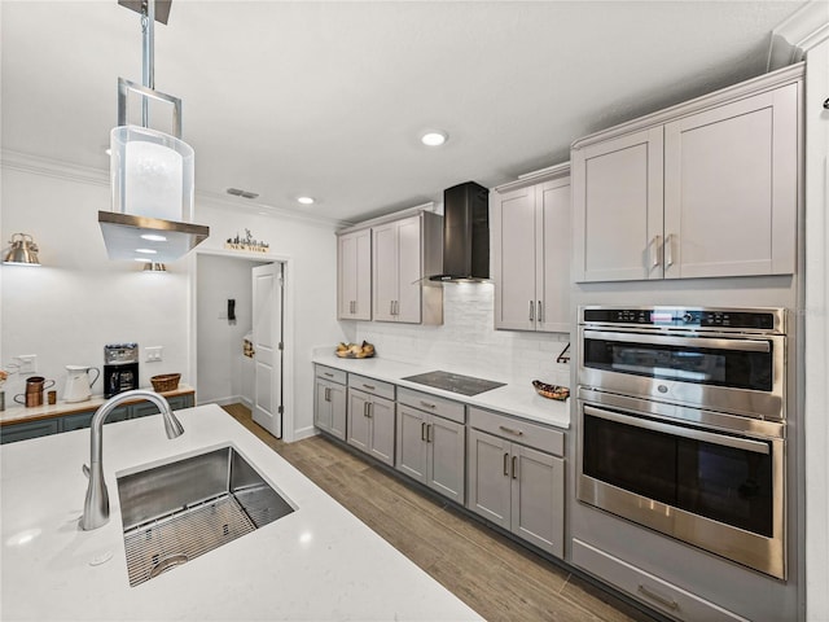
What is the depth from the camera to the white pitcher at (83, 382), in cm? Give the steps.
Edges: (81, 365), (81, 402)
True span parallel to the image plane ≈ 26.9 cm
Span in the image = 402 - 365 = 37 px
Focal length ≈ 340 px
Depth = focal length * true span / span in the image = 340 * 26.9 / 37 = 247.2 cm
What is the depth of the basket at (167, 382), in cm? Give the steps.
Edges: (150, 382), (180, 378)
True span parallel to the image plane ≈ 25.4 cm
Span in the image = sqrt((180 - 150)^2 + (382 - 378)^2) = 30 px
Depth = focal length * true span / span in the image = 340 * 25.4 / 30 = 287.9 cm
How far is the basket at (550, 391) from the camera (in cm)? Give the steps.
Edges: (532, 385), (569, 395)
True span parallel to the image plane ≈ 27.4 cm
Span in the image = sqrt((569 - 532)^2 + (395 - 385)^2) = 38 px
Depth = focal length * true span / span in the image = 340 * 27.4 / 38 = 245.2 cm
